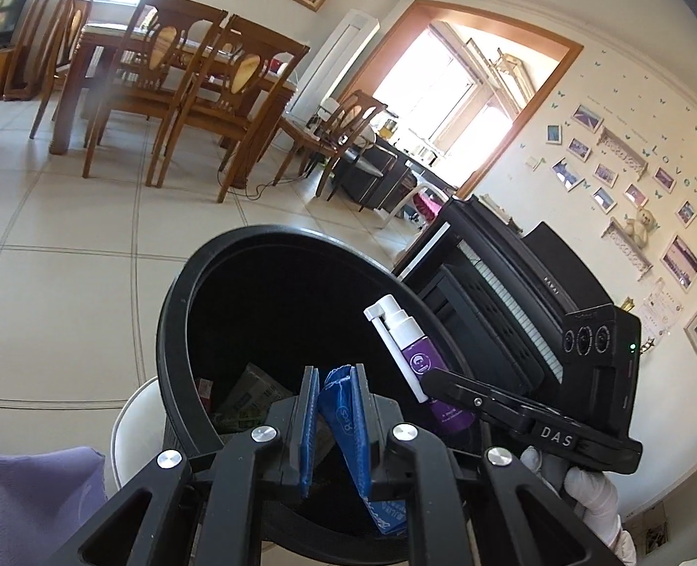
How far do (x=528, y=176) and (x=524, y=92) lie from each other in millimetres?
1873

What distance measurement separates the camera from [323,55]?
2.476m

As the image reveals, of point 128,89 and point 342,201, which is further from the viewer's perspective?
point 342,201

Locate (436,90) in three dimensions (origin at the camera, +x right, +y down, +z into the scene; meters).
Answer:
(1.203, -2.596, 3.429)

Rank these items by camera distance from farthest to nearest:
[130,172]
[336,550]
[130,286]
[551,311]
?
[130,172], [551,311], [130,286], [336,550]

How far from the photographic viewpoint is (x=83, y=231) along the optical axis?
0.834 metres

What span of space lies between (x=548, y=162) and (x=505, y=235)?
66.1 cm

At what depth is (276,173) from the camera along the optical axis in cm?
236.8

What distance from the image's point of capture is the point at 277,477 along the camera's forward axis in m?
0.062

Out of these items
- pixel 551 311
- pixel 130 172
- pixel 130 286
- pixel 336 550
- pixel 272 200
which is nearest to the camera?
pixel 336 550

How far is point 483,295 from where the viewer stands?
1382 mm

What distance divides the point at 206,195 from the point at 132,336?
1041mm

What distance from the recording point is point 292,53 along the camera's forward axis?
1090 millimetres

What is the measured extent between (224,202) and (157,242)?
1.973ft

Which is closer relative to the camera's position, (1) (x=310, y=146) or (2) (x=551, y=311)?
(2) (x=551, y=311)

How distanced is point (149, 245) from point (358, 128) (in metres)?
1.816

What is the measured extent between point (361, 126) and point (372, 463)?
2.483m

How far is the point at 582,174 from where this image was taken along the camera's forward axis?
3.935ft

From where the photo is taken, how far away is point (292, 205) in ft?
6.893

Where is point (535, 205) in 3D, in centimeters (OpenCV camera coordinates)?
(104.8, -44.5, 144.7)

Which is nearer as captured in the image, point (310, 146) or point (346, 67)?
point (310, 146)

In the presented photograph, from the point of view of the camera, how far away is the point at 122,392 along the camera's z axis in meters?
0.597

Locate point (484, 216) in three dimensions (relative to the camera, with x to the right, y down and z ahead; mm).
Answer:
(659, -329, 1365)
